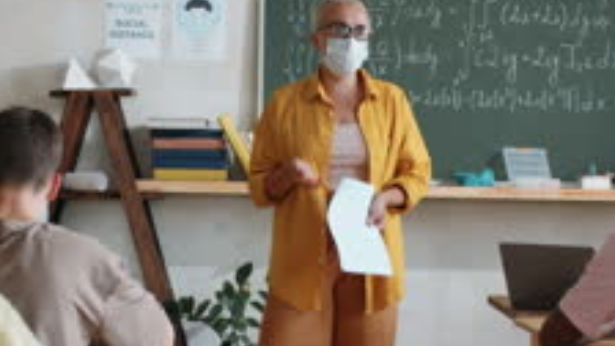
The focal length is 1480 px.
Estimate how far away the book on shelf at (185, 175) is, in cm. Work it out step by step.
Edges: (151, 173), (228, 174)
Actual size ≈ 26.8 cm
Size in the image = √((228 - 151)² + (174 - 173)²) = 77 px
Distance = focal length × actual size / size in the image = 1480 × 26.8 / 77 = 515.1 cm
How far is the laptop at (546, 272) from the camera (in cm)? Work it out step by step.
Edges: (498, 251), (594, 251)
Actual size ≈ 23.0 cm
Size in the image = 594 - 498 = 96 px
Distance = focal length × actual size / size in the image = 1480 × 23.0 / 96 = 354.6 cm
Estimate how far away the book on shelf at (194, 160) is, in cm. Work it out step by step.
Edges: (149, 159), (230, 158)
Actual size ≈ 27.9 cm
Size in the image = √((230 - 149)² + (159 - 158)²) = 81 px
Distance = focal length × actual size / size in the image = 1480 × 27.9 / 81 = 509.8 cm
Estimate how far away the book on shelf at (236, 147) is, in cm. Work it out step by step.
Edges: (221, 114), (249, 170)
Actual size ≈ 21.6 cm
Size in the image = √((249 - 221)² + (170 - 114)²) = 63 px
Distance = focal length × actual size / size in the image = 1480 × 21.6 / 63 = 507.4 cm
